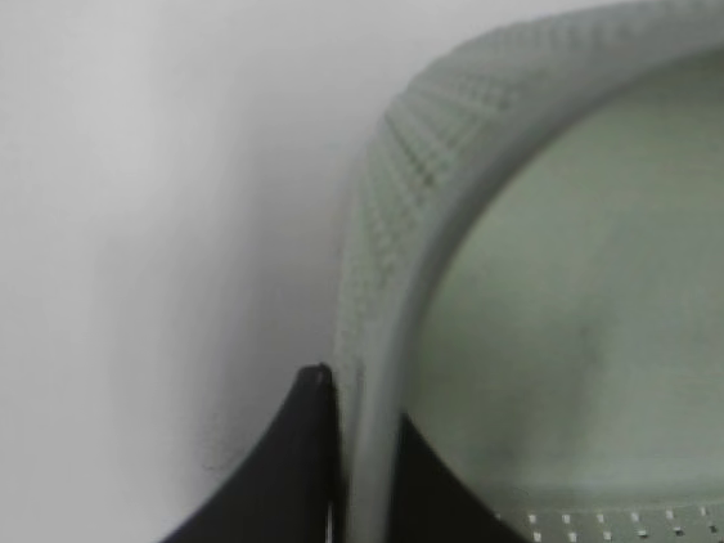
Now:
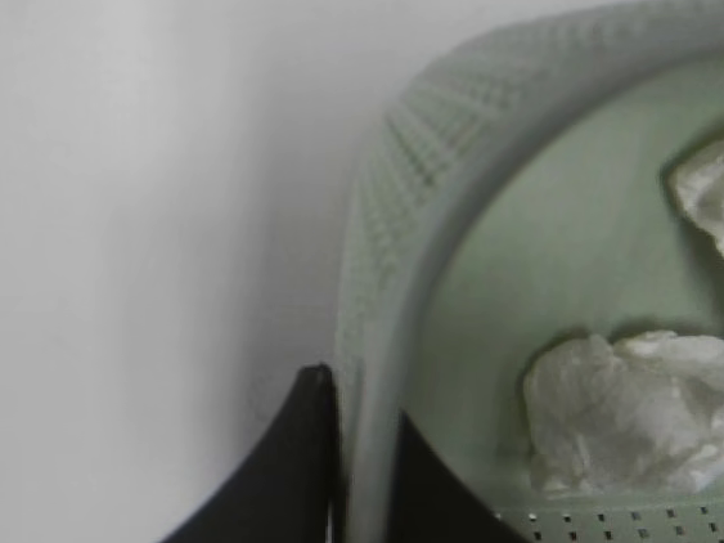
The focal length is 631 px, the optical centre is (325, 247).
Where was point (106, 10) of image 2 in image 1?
[51, 93]
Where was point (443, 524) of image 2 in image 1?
on the gripper
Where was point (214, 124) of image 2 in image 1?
[157, 192]
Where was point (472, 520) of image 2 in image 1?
on the gripper
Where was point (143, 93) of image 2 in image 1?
[88, 166]
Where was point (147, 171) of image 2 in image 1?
[95, 239]
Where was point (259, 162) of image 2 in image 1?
[203, 225]
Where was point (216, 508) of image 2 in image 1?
on the gripper
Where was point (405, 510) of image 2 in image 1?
on the gripper
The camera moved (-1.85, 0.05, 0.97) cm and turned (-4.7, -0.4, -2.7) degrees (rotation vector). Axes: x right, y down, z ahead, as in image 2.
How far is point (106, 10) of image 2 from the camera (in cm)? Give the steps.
Match in image 1: (51, 93)
Lens distortion: small
With the camera's turn undone = (51, 93) rotated by (4.7, 0.4, 2.7) degrees = (58, 24)
Shift in x = 58 - 106 = -48 px
Pixels from centre = 58 - 325 = -267 px
Depth = (focal length · move right - pixels from centre · move ahead) / shift = (631 · (-1.85) - (-267) · 0.97) / (-48) = (-1167.35 - (-258.99)) / (-48) = -908.36 / (-48) = 18.9 cm
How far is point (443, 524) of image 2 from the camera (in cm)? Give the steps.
Match in image 1: it moves with the camera, so can't triangulate
Estimated depth ≈ 7.0 cm
